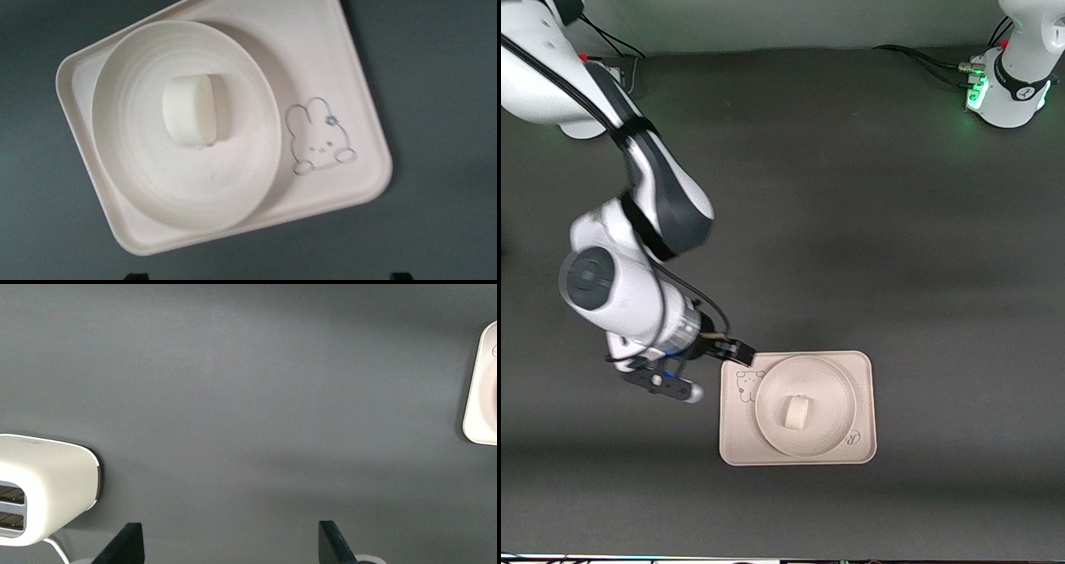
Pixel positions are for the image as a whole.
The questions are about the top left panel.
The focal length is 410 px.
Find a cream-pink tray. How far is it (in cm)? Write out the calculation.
Location: (348, 98)
Endpoints: (182, 0), (259, 229)
Apparent size = sqrt((259 - 182)^2 + (229 - 0)^2) = 242 px
True size ≈ 22.0 cm
Distance = focal length * true size / apparent size = 410 * 22.0 / 242 = 37.3 cm
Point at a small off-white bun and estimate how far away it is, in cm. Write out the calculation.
Location: (193, 110)
Endpoints: (186, 76), (192, 146)
Apparent size = sqrt((192 - 186)^2 + (146 - 76)^2) = 70 px
True size ≈ 6.1 cm
Distance = focal length * true size / apparent size = 410 * 6.1 / 70 = 35.7 cm
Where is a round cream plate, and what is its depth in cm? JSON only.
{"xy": [128, 152], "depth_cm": 40.8}
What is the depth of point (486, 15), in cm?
30.6
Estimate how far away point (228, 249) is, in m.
0.40
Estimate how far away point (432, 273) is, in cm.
35.2
